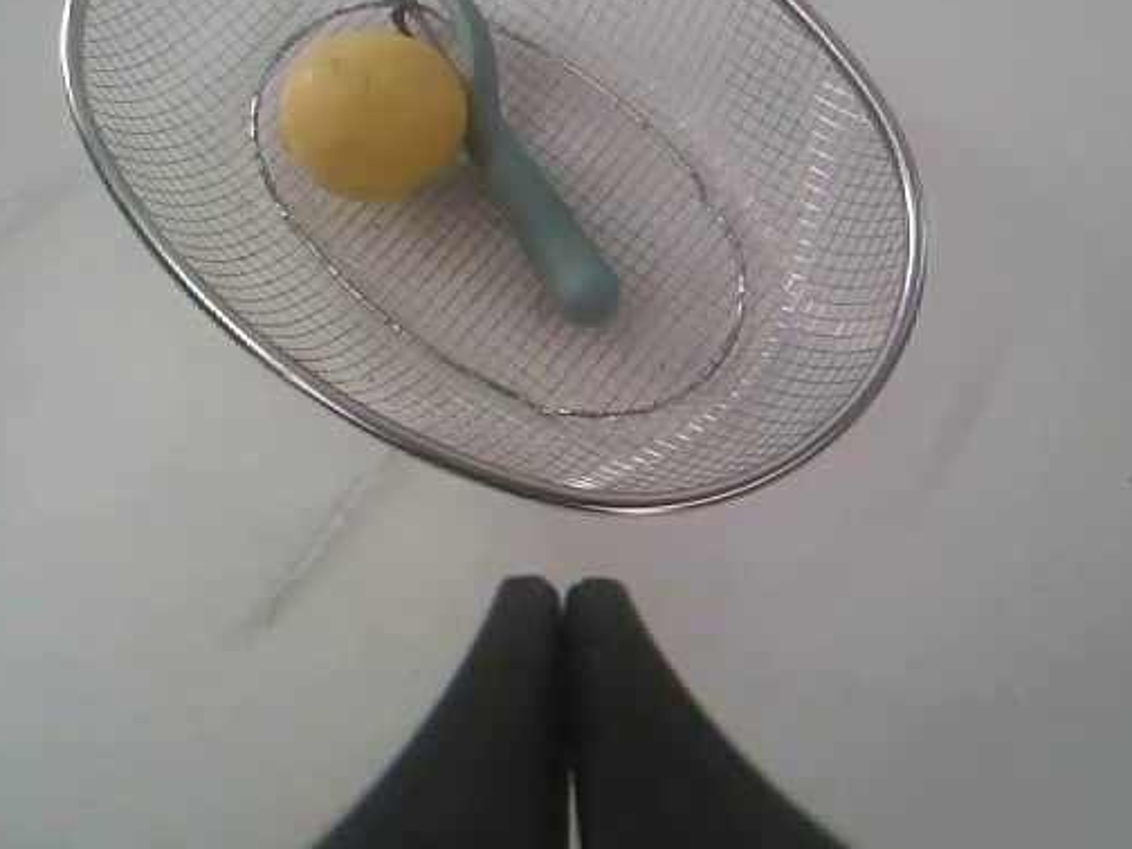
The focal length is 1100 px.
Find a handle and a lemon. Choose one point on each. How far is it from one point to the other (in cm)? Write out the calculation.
Handle: at (569, 261), depth ≈ 40.3 cm
Lemon: at (373, 102), depth ≈ 34.7 cm
Offset across the image ≈ 7.7 cm
Depth offset = 40.3 - 34.7 = 5.6 cm
Distance = √(offset across the image² + depth offset²) = √(7.7² + 5.6²) = 9.5 cm
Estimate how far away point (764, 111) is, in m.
0.403
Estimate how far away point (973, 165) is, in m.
0.429
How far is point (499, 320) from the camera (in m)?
0.401
